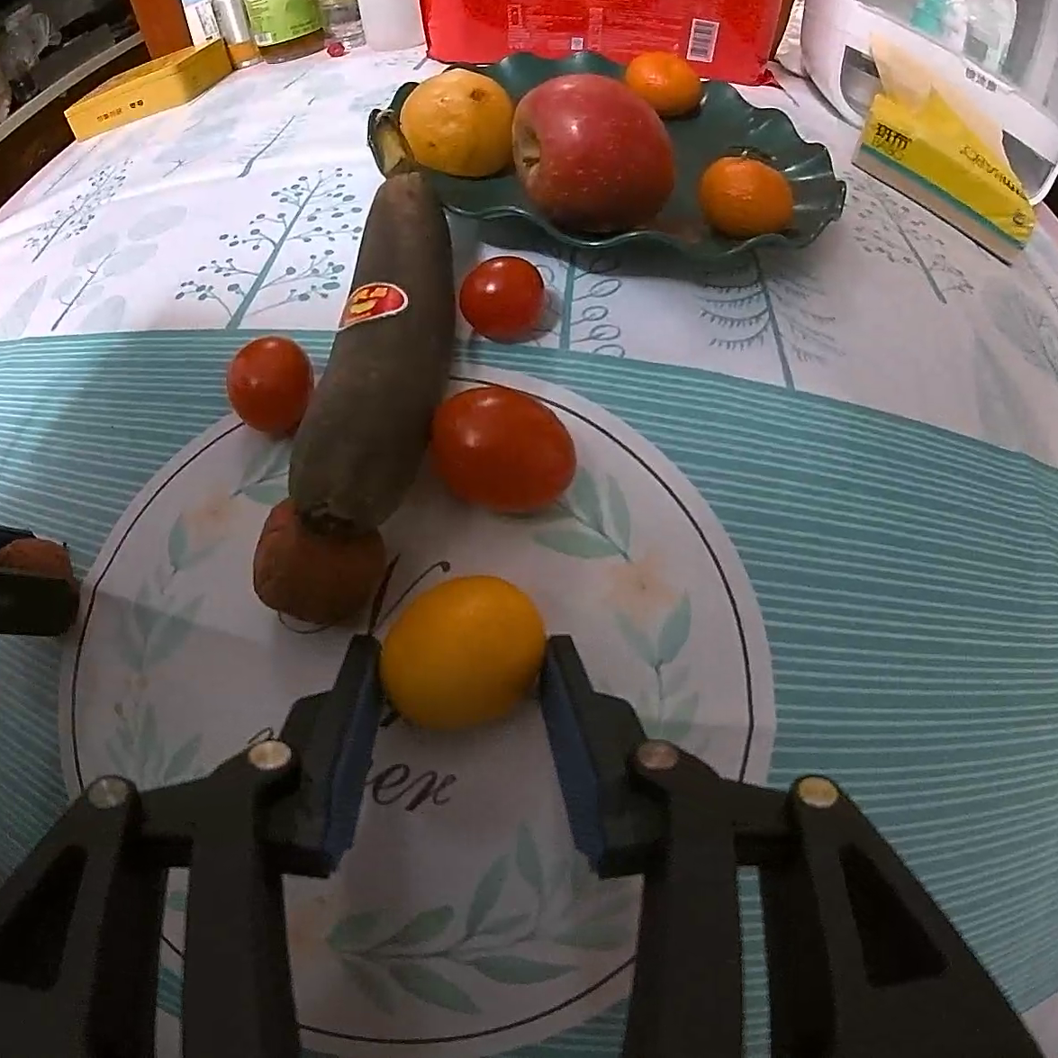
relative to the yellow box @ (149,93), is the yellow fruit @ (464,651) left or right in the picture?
right
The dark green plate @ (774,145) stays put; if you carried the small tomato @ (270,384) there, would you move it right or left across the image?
right
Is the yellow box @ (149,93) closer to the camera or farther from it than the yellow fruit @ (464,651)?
farther
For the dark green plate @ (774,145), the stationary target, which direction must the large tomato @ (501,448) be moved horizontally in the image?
right
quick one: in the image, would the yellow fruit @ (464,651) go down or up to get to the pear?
up
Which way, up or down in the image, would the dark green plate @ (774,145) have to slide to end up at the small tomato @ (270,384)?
down
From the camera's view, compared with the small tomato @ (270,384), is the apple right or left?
right
